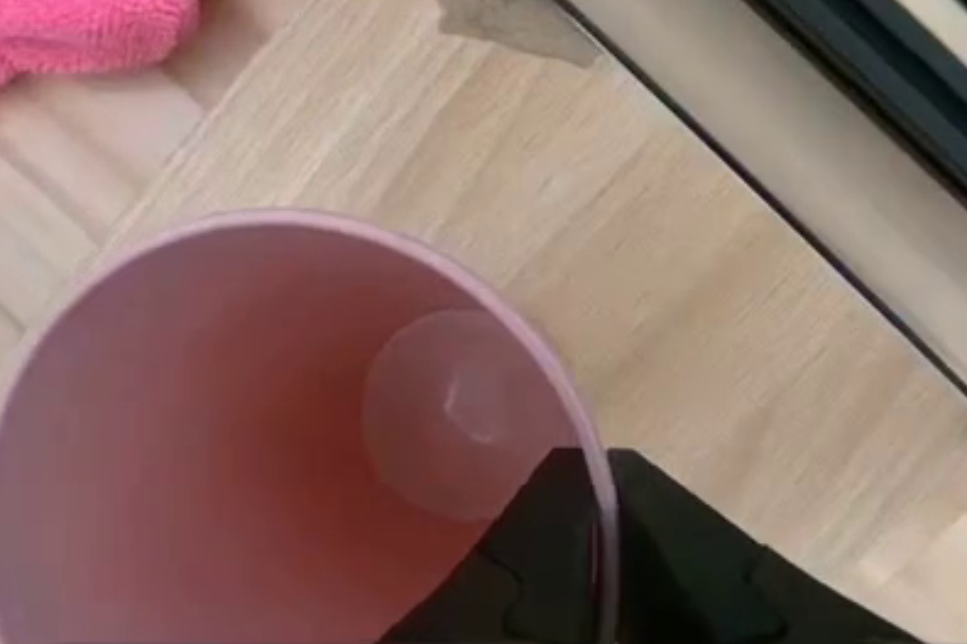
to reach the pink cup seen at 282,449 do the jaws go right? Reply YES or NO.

NO

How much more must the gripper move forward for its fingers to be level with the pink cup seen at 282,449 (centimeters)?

4.3cm

